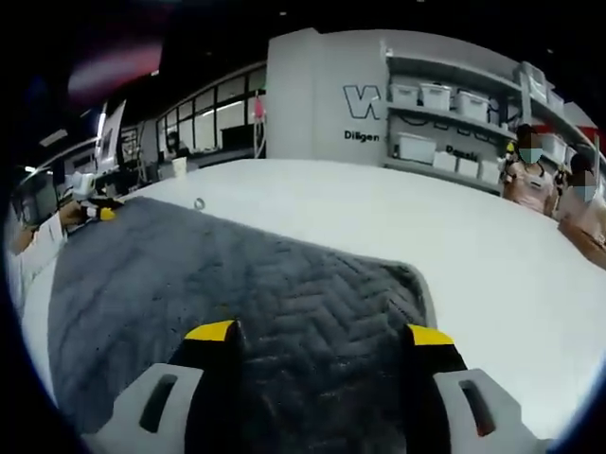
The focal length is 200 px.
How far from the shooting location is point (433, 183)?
0.595 metres

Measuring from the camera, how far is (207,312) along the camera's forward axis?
125mm

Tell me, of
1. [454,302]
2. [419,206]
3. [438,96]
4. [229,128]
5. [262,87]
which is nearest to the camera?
[454,302]

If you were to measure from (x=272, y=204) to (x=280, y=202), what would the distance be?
0.017 m

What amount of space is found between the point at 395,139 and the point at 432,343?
2.490 metres

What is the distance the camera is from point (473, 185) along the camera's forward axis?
1.725 metres

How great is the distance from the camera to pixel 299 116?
238.4 cm

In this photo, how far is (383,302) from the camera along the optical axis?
0.137 meters

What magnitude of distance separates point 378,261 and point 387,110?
248.3 centimetres

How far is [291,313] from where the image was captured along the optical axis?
130 millimetres

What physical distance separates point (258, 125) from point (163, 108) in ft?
15.711

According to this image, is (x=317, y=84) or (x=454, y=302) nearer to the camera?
(x=454, y=302)

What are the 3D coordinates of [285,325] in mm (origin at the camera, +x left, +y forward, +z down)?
(18, 120, 59)

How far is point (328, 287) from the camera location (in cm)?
15.5

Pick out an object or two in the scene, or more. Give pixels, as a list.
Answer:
- small metal ring (199,201)

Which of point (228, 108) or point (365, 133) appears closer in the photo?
point (365, 133)

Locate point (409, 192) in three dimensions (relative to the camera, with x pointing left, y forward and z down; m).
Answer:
(-0.236, 0.449, -0.107)

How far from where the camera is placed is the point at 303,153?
8.581 feet
